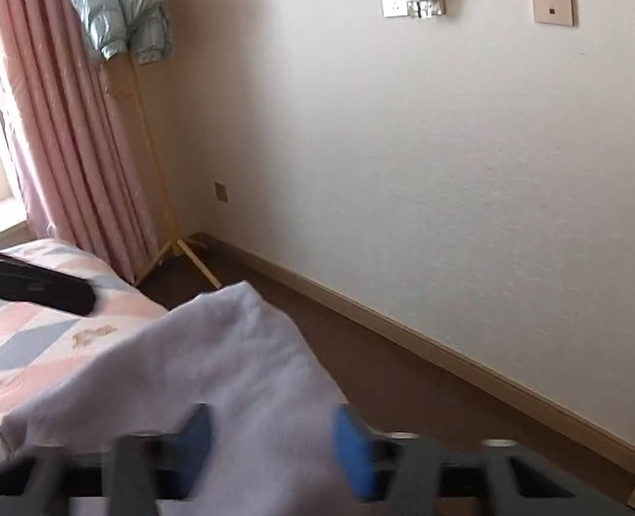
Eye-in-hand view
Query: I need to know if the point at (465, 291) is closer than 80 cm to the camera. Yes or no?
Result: No.
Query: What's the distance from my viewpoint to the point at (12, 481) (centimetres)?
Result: Roughly 6.3 cm.
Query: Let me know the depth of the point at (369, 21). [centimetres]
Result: Roughly 100.8 cm.
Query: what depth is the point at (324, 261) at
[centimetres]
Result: Roughly 147.6 cm.
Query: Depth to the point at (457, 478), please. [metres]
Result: Roughly 0.081 m.
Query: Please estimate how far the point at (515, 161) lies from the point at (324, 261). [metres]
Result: Roughly 0.768 m.
